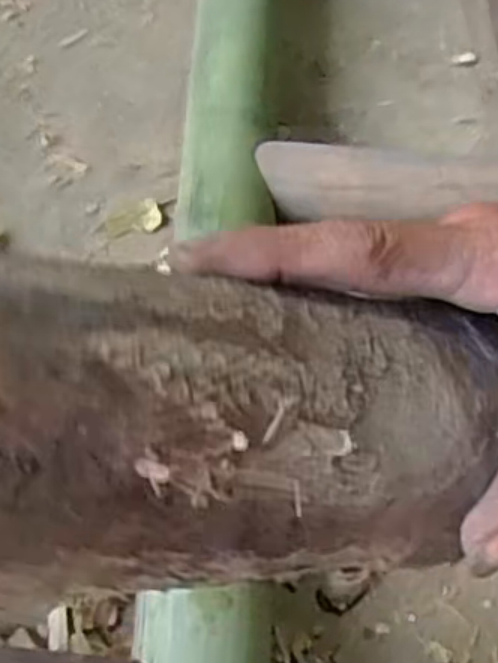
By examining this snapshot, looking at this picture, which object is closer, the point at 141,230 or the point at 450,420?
the point at 450,420

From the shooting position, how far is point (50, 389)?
0.163 m

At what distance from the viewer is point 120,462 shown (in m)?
0.171

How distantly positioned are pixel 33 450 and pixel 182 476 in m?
0.031

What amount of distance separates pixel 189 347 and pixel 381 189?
1.164 ft

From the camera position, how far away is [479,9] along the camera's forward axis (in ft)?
2.245

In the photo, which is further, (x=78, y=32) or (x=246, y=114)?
(x=78, y=32)

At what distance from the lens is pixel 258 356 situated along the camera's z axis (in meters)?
0.189

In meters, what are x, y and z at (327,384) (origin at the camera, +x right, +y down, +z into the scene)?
(0.017, 0.011, 0.196)

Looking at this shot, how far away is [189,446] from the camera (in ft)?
0.582

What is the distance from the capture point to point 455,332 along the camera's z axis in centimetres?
22.6

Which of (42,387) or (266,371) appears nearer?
(42,387)

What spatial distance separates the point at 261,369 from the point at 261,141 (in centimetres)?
36.0

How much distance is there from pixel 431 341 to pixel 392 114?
445mm

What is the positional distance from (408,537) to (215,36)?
0.417m

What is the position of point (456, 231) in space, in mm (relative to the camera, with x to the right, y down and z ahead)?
(50, -24, 219)

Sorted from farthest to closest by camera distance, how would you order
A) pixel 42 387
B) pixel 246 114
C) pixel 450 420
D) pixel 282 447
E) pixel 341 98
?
pixel 341 98, pixel 246 114, pixel 450 420, pixel 282 447, pixel 42 387

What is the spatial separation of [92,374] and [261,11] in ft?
1.575

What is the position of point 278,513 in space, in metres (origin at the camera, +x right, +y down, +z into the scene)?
(0.006, 0.038, 0.195)

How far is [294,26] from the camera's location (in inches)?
26.23

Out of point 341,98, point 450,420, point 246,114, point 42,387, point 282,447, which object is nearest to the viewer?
point 42,387

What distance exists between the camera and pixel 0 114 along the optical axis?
0.602m

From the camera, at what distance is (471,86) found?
652 millimetres
